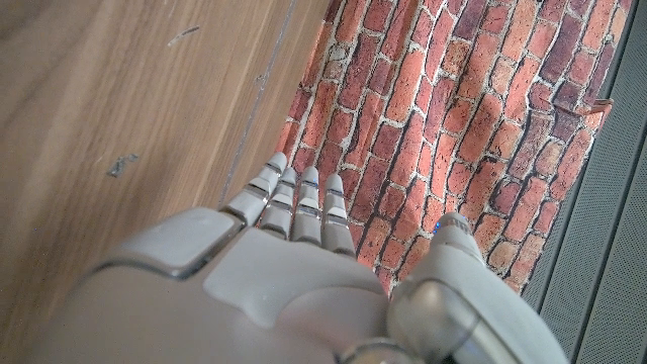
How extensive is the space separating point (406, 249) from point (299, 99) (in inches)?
20.32

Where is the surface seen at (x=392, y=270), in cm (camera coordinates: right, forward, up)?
(20.4, 70.3, -23.3)

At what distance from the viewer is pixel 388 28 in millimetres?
611

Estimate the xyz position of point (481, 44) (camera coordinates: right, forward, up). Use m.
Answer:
(0.436, 0.636, 0.379)

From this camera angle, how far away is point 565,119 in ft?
2.001

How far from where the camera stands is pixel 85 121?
0.130m

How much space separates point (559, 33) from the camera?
0.632 m

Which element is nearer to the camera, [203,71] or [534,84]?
[203,71]

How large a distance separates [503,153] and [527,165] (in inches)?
2.89

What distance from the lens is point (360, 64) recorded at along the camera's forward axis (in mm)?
620

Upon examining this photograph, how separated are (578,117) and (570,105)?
45 mm

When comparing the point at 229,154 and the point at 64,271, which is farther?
the point at 229,154

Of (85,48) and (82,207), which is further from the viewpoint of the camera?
(82,207)

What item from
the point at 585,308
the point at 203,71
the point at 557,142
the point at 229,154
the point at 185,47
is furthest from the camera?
the point at 585,308

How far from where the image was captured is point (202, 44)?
0.661ft

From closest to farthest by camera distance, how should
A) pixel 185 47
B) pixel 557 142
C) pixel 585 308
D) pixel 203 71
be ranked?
pixel 185 47 < pixel 203 71 < pixel 557 142 < pixel 585 308

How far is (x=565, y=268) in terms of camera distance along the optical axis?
1.139 meters

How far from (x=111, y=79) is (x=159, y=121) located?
4.9cm

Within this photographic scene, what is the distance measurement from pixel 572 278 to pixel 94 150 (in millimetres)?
1718

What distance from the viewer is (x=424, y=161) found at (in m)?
0.639

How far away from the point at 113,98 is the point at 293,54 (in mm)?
408

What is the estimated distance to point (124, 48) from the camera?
0.449 ft

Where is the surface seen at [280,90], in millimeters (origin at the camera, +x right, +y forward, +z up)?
(-99, 475, 194)
